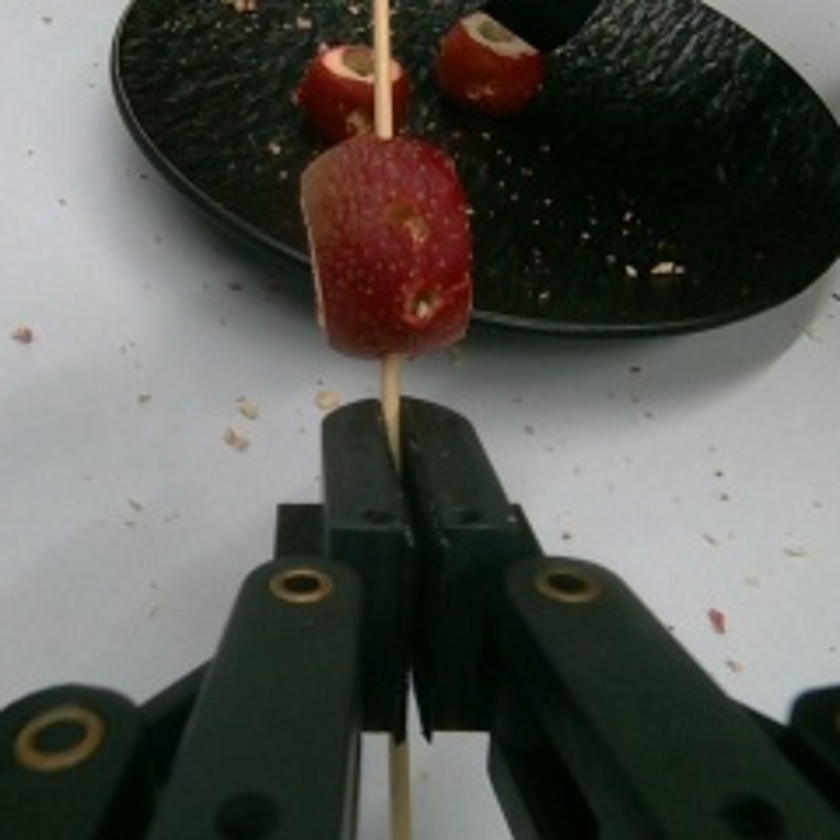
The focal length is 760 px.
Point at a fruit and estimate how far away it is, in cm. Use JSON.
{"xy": [379, 183], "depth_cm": 8.1}
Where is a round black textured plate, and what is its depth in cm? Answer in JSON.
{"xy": [663, 183], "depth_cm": 21.3}
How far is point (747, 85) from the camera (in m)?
0.24
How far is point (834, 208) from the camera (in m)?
0.20
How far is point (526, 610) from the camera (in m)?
0.07
